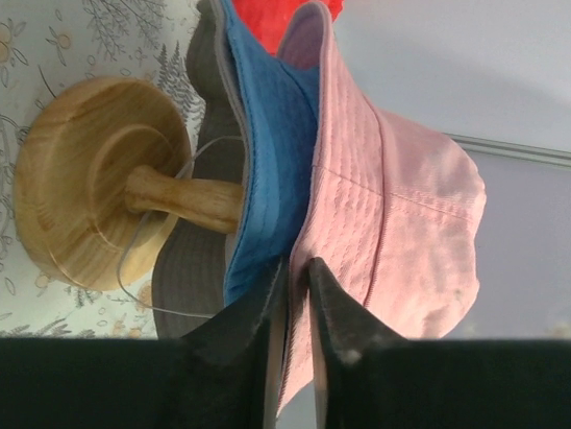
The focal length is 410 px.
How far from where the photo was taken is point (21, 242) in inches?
9.89

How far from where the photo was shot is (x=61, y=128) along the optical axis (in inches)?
9.29

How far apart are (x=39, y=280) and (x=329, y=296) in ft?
0.787

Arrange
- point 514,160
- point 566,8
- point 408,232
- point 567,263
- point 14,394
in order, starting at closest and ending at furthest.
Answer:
1. point 14,394
2. point 408,232
3. point 566,8
4. point 567,263
5. point 514,160

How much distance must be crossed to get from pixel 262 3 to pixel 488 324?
2.786 ft

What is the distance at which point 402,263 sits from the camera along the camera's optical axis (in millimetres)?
183

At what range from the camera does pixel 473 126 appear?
0.956 m

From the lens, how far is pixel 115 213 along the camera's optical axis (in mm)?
281

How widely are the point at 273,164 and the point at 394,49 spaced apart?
0.722 metres

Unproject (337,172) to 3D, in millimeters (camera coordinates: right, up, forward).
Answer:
(19, 16, 151)

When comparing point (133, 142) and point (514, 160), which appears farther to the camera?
point (514, 160)

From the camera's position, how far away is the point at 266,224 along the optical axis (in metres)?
0.140

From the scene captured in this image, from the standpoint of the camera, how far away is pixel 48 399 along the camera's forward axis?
3.2 centimetres

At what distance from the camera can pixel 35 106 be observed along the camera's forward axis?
241 mm

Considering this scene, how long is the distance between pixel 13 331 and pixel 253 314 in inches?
9.40

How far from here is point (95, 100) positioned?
0.252 meters

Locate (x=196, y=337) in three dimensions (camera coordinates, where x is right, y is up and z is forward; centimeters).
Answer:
(-1.7, -2.3, 7.8)

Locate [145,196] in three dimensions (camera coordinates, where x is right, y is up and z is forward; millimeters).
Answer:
(-97, 12, 285)

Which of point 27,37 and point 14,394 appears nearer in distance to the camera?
point 14,394

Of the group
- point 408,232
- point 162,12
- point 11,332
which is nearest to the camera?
point 408,232

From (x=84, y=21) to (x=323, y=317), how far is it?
260 mm

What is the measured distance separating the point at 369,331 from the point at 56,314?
0.907 feet
